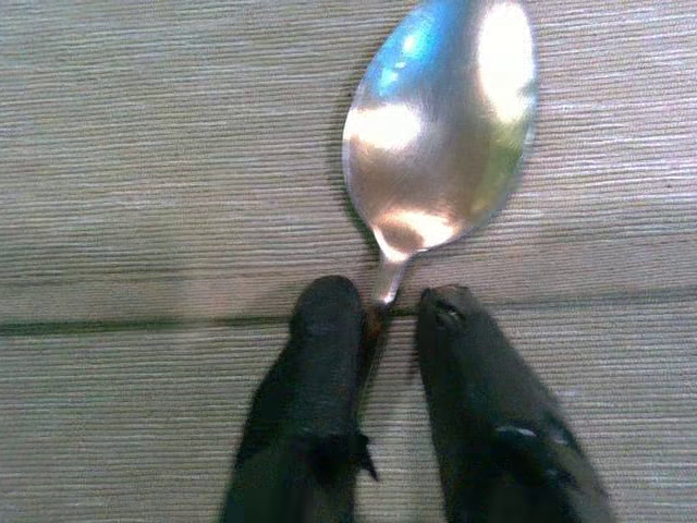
(1) Would point (157,406) be more than 8 cm from the camera in this shot? (yes/no)
Solution: yes
(2) Would point (261,280) be more than 24 cm from the camera in this shot? (yes/no)
Solution: no
(3) Would point (224,229) be more than 20 cm from the camera in this shot? (yes/no)
Solution: no
(4) Would point (28,198) be more than 20 cm from the camera in this shot? (yes/no)
Solution: no
(5) Would point (394,153) be more than 4.8 cm from the camera in this shot? (yes/no)
Solution: yes
(6) Would point (19,337) be more than 20 cm from the camera in this shot? (yes/no)
Solution: no
